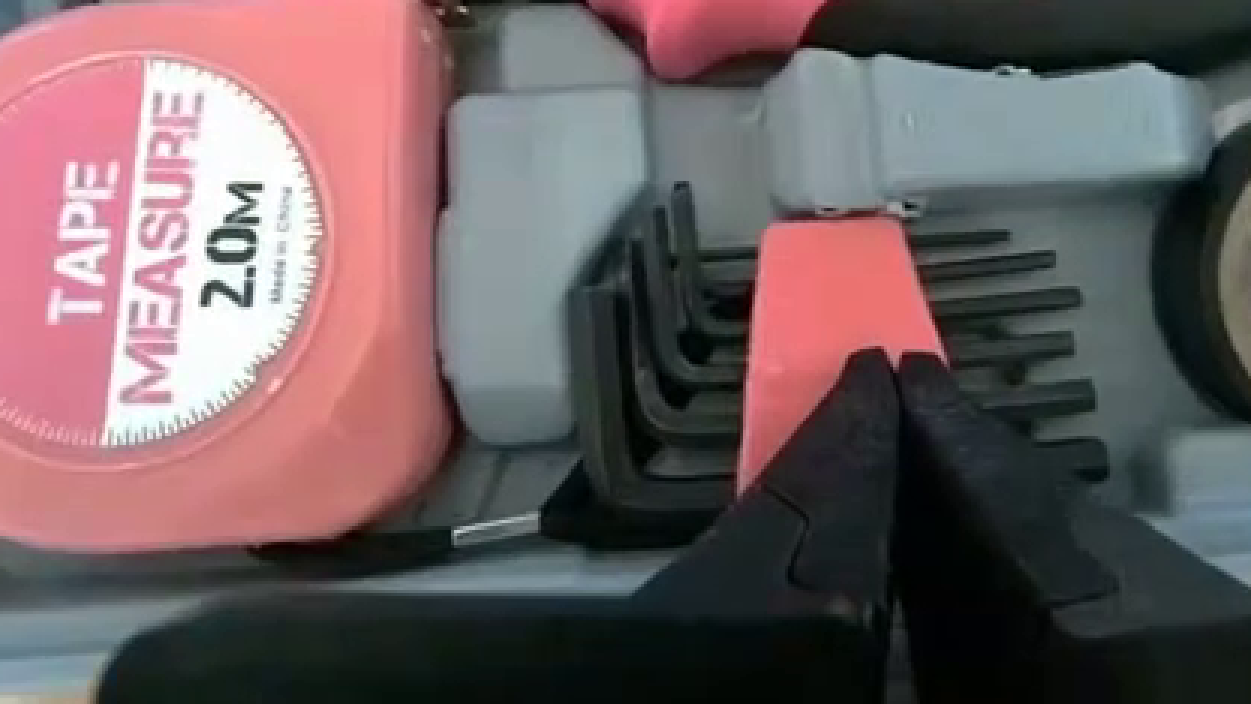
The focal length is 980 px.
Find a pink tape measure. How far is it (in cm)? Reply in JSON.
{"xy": [148, 371], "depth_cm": 10.3}
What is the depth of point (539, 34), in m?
0.124
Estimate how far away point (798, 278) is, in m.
0.111
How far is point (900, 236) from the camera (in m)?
0.115
